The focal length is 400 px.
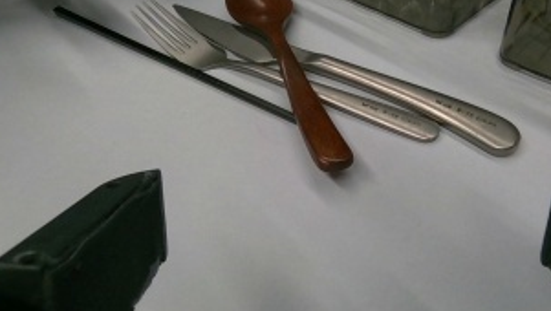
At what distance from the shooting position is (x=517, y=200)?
14.0cm

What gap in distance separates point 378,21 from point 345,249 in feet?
0.493

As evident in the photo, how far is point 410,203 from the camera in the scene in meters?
0.149

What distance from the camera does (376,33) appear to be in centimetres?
22.5

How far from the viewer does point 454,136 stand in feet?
0.548

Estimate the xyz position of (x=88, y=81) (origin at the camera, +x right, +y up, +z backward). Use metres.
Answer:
(-0.114, 0.046, -0.255)

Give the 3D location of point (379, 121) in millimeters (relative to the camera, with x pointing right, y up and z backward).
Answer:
(48, 15, -178)

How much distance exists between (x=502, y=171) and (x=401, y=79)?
7.0cm

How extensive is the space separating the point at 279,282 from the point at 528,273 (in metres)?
0.084

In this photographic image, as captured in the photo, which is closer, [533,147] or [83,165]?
[533,147]

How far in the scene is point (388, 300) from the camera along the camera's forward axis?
12.9cm

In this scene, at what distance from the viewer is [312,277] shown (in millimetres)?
141

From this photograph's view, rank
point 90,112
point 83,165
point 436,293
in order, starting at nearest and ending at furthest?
point 436,293 → point 83,165 → point 90,112

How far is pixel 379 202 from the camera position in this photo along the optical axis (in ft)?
0.504

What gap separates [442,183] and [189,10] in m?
0.204

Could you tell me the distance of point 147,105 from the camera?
22.6 centimetres

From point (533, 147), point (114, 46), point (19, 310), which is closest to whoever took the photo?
point (19, 310)

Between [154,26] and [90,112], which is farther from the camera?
[154,26]

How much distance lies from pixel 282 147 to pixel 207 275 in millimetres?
65

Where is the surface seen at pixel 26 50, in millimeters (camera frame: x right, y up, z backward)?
(-175, 75, -297)

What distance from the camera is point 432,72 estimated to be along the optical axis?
194 millimetres

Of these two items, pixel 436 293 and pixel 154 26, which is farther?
pixel 154 26

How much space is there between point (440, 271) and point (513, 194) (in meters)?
0.043
